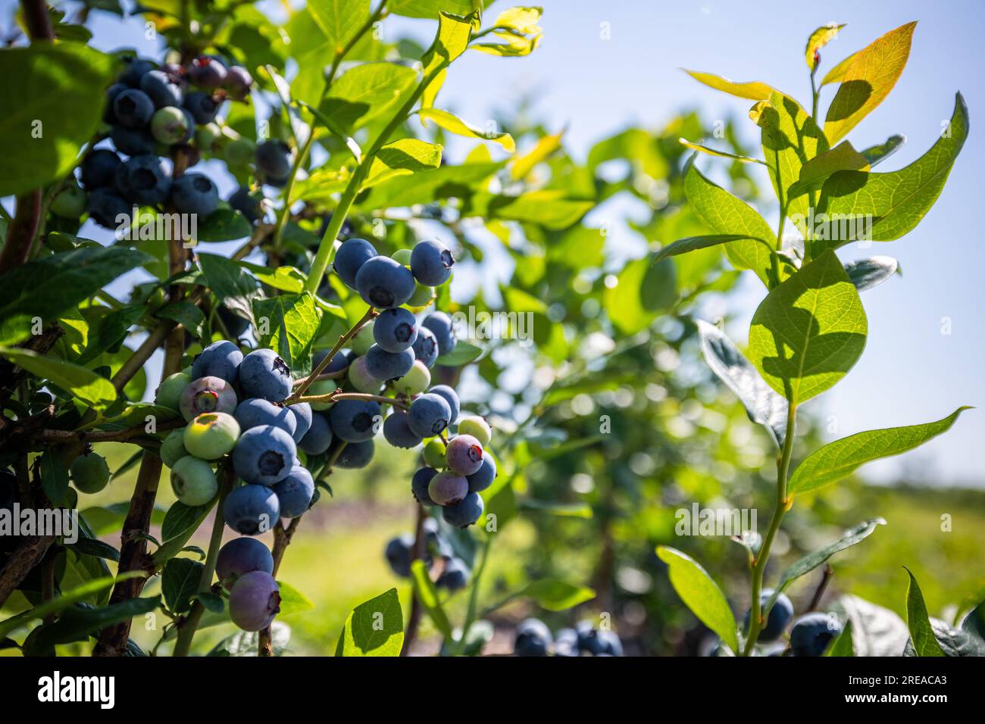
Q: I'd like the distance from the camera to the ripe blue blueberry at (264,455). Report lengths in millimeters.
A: Approx. 176 mm
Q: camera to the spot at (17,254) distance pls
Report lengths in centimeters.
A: Approx. 18.3 cm
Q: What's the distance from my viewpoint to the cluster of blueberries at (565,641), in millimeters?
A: Approx. 390 mm
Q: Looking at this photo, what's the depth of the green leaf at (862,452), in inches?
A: Approx. 8.9 in
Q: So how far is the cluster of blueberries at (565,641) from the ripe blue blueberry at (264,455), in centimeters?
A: Approx. 25.7 cm
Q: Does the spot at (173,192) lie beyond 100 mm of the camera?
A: Yep
